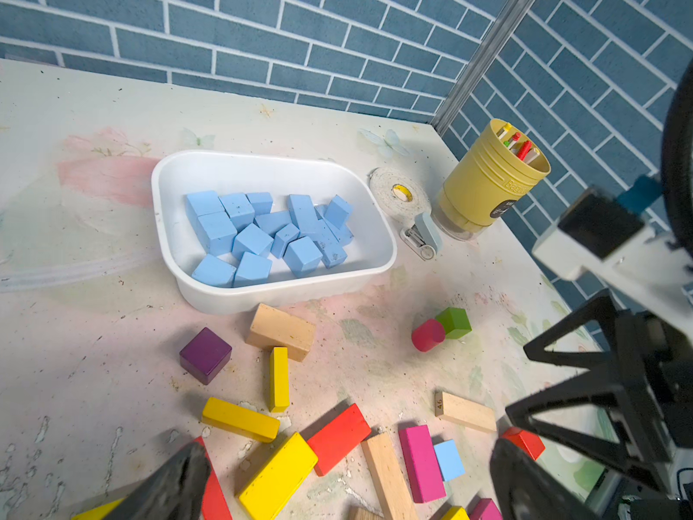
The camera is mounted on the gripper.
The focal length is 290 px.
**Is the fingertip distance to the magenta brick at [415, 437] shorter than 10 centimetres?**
No

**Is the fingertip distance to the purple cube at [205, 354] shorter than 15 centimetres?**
No

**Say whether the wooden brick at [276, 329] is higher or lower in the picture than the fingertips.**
Higher

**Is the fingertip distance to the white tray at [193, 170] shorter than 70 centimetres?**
Yes

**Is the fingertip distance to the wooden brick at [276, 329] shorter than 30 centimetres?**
Yes

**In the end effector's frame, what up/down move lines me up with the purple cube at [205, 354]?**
Down 7.2 centimetres

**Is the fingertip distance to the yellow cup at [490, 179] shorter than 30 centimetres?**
No

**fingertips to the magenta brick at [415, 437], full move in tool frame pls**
Right 6.8 centimetres, then down 17.4 centimetres, then forward 12.8 centimetres

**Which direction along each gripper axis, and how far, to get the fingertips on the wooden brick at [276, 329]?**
Left 6.6 centimetres, then down 7.6 centimetres, then forward 16.2 centimetres

